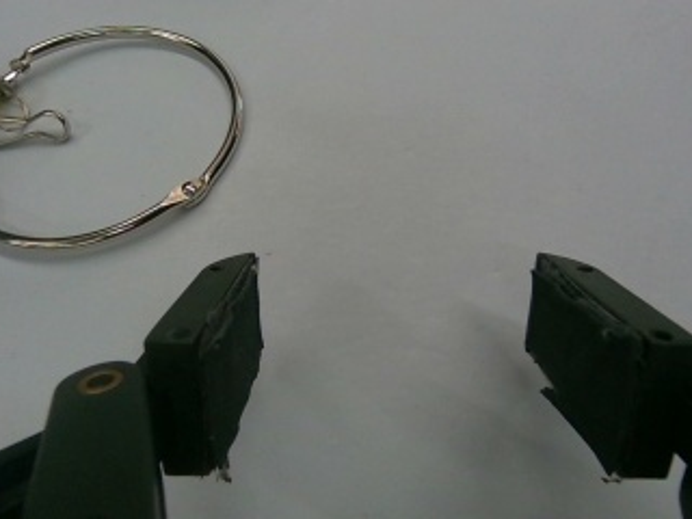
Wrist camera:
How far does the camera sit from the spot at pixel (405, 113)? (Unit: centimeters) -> I'd say 15 cm.
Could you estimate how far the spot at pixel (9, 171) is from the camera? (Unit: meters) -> I'd estimate 0.14 m.
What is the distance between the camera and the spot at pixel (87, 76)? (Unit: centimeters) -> Its depth is about 16 cm.
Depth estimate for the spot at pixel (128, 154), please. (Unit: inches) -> About 6 in from the camera.
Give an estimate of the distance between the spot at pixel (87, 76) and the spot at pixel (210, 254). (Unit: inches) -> ~3 in
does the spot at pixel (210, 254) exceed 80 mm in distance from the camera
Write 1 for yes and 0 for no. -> 1
